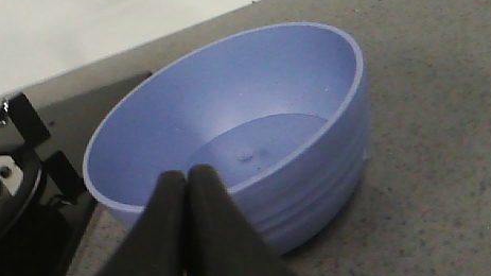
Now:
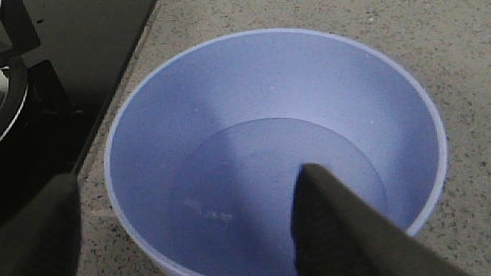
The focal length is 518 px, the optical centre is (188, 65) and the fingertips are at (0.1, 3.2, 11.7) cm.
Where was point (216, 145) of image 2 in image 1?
[203, 157]
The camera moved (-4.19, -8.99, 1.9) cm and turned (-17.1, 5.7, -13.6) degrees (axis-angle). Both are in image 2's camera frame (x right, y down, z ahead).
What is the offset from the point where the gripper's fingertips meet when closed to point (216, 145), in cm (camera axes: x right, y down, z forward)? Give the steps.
Match in image 1: (203, 157)
Lens distortion: small
Without the rotation = (203, 157) rotated by (17.1, -5.7, 13.6) degrees = (148, -3)
Shift in y = -3 - 145 = -148 px
Pixels from centre = -3 - 65 = -68 px
Depth = (focal length · move down - pixels from centre · move ahead) / shift = (518 · (-8.99) - (-68) · 1.9) / (-148) = (-4656.82 - (-129.2)) / (-148) = -4527.62 / (-148) = 30.6 cm
Right of the camera = (x - centre x) · depth / focal length = (216 - 188) · 30.6 / 518 = 1.7 cm
Down from the camera = (y - centre y) · depth / focal length = (145 - 65) · 30.6 / 518 = 4.7 cm
From the fingertips = (right, down, depth) - fingertips = (1.7, 4.7, 30.6) - (0.1, 3.2, 11.7) = (1.6, 1.5, 18.9) cm
Would closing now pinch that exact spot? no
